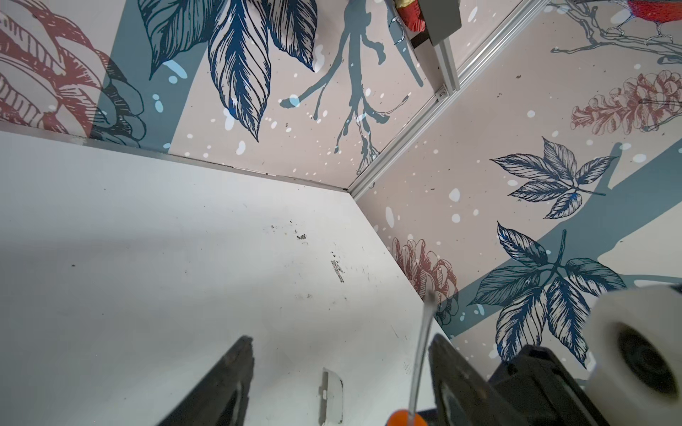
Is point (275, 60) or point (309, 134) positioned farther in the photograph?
point (309, 134)

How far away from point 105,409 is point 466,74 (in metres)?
0.856

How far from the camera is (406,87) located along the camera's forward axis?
60.9 cm

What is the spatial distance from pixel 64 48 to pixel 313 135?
0.381 m

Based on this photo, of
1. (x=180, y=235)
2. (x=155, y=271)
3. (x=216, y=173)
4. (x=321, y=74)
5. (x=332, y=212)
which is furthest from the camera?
(x=332, y=212)

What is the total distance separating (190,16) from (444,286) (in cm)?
75.7

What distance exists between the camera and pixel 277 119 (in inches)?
18.39

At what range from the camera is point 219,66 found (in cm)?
34.2

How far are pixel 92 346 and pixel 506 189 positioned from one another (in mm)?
763

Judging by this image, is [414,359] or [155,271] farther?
[414,359]

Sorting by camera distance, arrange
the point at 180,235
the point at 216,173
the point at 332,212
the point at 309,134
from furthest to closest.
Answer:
the point at 332,212
the point at 309,134
the point at 216,173
the point at 180,235

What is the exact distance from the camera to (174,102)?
339 mm

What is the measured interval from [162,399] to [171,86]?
0.336 metres

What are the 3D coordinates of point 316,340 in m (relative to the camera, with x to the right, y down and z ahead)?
(-0.032, 0.169, 0.325)

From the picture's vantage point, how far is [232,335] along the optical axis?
254 mm

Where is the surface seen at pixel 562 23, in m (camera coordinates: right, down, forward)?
(0.528, -0.407, 0.565)

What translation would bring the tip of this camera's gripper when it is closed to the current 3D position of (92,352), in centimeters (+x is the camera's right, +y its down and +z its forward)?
(-18.3, 4.9, 8.3)

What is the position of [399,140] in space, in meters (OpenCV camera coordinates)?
(0.188, -0.199, 0.759)

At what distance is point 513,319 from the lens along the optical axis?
0.598m

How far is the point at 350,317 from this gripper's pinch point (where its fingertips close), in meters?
0.333

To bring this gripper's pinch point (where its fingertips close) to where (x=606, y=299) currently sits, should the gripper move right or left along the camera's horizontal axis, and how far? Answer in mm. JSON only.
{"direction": "right", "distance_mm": 107}

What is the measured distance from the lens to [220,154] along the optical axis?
44.0cm

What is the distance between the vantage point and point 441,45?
48.6 centimetres

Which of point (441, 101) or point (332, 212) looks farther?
point (441, 101)

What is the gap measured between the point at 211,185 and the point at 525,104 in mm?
729

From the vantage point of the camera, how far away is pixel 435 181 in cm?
71.0

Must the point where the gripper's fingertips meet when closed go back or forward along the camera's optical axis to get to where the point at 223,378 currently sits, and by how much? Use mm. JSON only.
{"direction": "back", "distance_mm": 22}
